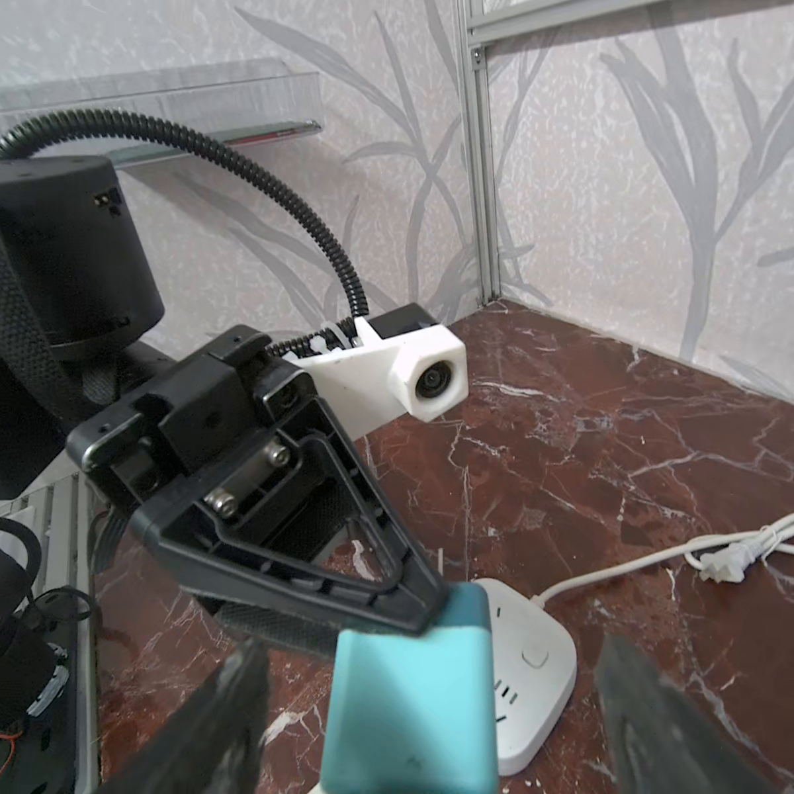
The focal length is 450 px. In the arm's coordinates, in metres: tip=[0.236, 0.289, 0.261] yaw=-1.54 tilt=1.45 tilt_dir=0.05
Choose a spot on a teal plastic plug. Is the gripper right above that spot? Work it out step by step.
Teal plastic plug: pixel (413, 702)
Spot straight below the gripper: (436, 699)
Offset right in the image ≈ -0.005 m
Offset up in the image ≈ 0.000 m
Image right, in the arm's axes = (cos(yaw), sin(yaw)) = (cos(-1.54), sin(-1.54)) = (0.031, -1.000)
Image up, in the arm's axes = (-sin(yaw), cos(yaw)) = (1.000, 0.031)
Move = offset right · image right + offset up · image up = -0.005 · (0.031, -1.000) + 0.000 · (1.000, 0.031) = (0.000, 0.005) m
Goal = tip + move = (0.236, 0.289) + (0.000, 0.005) = (0.236, 0.294) m
Distance to move = √(0.000² + 0.005²) = 0.005 m
Lined up (within 0.02 m)? 0.005 < 0.02, so yes
